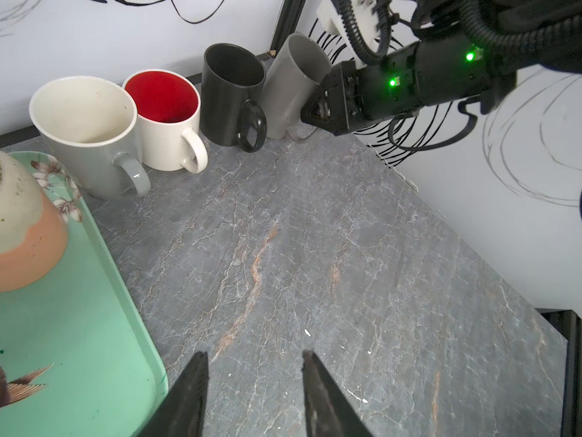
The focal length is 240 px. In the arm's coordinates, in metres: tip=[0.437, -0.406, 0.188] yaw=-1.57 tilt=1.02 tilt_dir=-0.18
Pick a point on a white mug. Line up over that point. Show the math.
White mug: pixel (164, 94)
Going straight down, the gripper lands at: (207, 368)
Offset right in the picture ≈ -0.087 m
Offset up in the picture ≈ 0.282 m
Picture right, in the arm's axes = (cos(yaw), sin(yaw)) = (cos(-1.57), sin(-1.57)) = (0.001, -1.000)
Picture up, in the arm's axes = (-sin(yaw), cos(yaw)) = (1.000, 0.001)
Move = offset right × picture right + offset up × picture up = -0.087 × (0.001, -1.000) + 0.282 × (1.000, 0.001) = (0.282, 0.087) m
Target = tip + move = (0.437, -0.406) + (0.282, 0.087) = (0.719, -0.319) m
Distance to move = √(0.282² + 0.087²) = 0.295 m
Lined up to begin with (within 0.02 m)? 0.295 ≥ 0.02, so no
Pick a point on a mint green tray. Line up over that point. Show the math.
Mint green tray: pixel (67, 323)
Going straight down, the gripper lands at: (207, 368)
Offset right in the picture ≈ -0.131 m
Offset up in the picture ≈ 0.033 m
Picture right, in the arm's axes = (cos(yaw), sin(yaw)) = (cos(-1.57), sin(-1.57)) = (0.001, -1.000)
Picture up, in the arm's axes = (-sin(yaw), cos(yaw)) = (1.000, 0.001)
Move = offset right × picture right + offset up × picture up = -0.131 × (0.001, -1.000) + 0.033 × (1.000, 0.001) = (0.033, 0.131) m
Target = tip + move = (0.437, -0.406) + (0.033, 0.131) = (0.470, -0.275) m
Distance to move = √(0.033² + 0.131²) = 0.135 m
Lined up to begin with (within 0.02 m)? 0.135 ≥ 0.02, so no
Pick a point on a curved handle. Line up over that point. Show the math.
Curved handle: pixel (123, 160)
Going straight down, the gripper lands at: (207, 368)
Offset right in the picture ≈ -0.098 m
Offset up in the picture ≈ 0.149 m
Picture right, in the arm's axes = (cos(yaw), sin(yaw)) = (cos(-1.57), sin(-1.57)) = (0.001, -1.000)
Picture up, in the arm's axes = (-sin(yaw), cos(yaw)) = (1.000, 0.001)
Move = offset right × picture right + offset up × picture up = -0.098 × (0.001, -1.000) + 0.149 × (1.000, 0.001) = (0.149, 0.098) m
Target = tip + move = (0.437, -0.406) + (0.149, 0.098) = (0.586, -0.308) m
Distance to move = √(0.149² + 0.098²) = 0.178 m
Lined up to begin with (within 0.02 m)? 0.178 ≥ 0.02, so no
